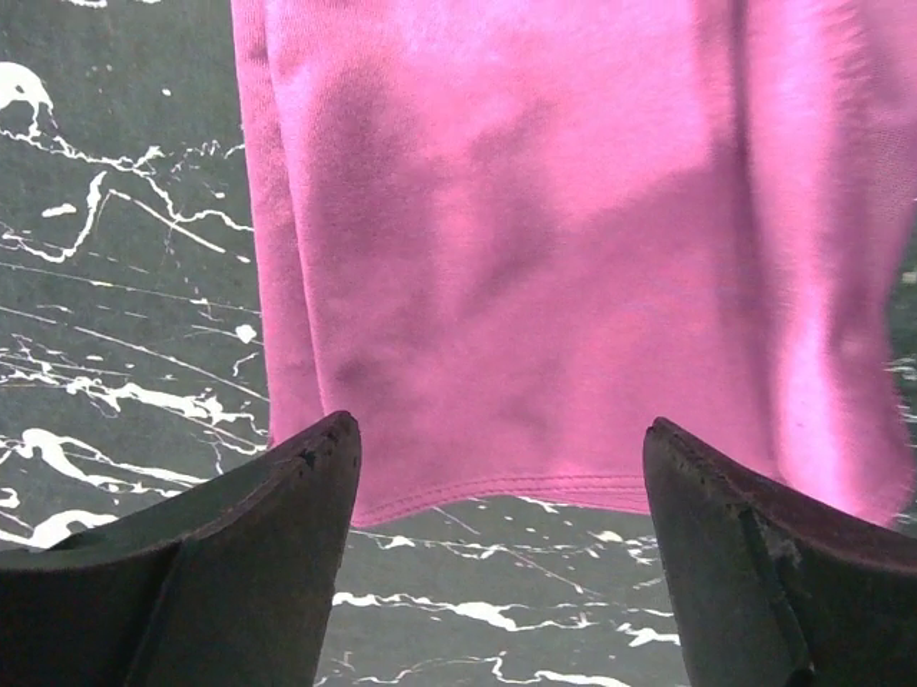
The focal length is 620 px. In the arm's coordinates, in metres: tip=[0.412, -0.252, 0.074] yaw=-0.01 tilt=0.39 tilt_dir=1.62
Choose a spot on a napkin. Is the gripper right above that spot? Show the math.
Napkin: at (558, 258)
Going straight down, the gripper lands at: (505, 326)
Gap right in the picture: about 0.016 m
Gap up in the picture: about 0.023 m
Picture right, in the arm's axes = (cos(yaw), sin(yaw)) = (cos(-0.01), sin(-0.01)) = (1.000, -0.010)
Picture up, in the arm's axes = (-sin(yaw), cos(yaw)) = (0.010, 1.000)
Move = gap right * picture right + gap up * picture up = 0.016 * (1.000, -0.010) + 0.023 * (0.010, 1.000) = (0.016, 0.023) m
Goal = tip + move = (0.412, -0.252) + (0.016, 0.023) = (0.428, -0.229) m
Distance to move = sqrt(0.016^2 + 0.023^2) = 0.028 m
Lined up (within 0.02 m)? 0.028 >= 0.02, so no
